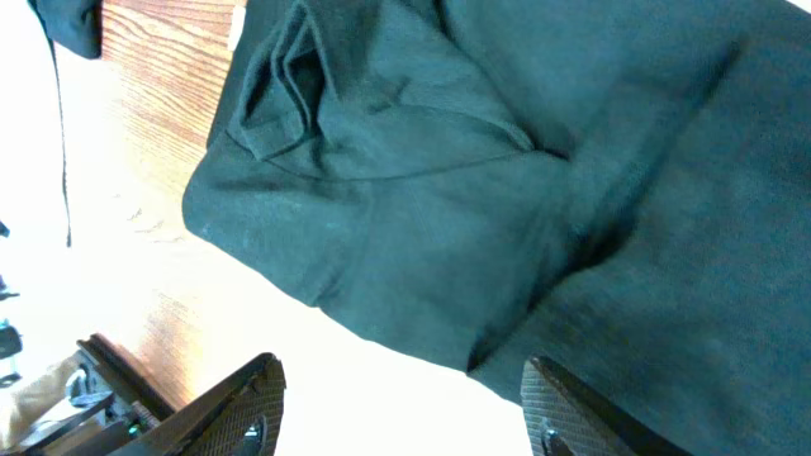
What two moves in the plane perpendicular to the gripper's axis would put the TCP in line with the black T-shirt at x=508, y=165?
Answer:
Go 41mm right and 26mm up.
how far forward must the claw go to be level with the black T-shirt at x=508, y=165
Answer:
Approximately 83mm.
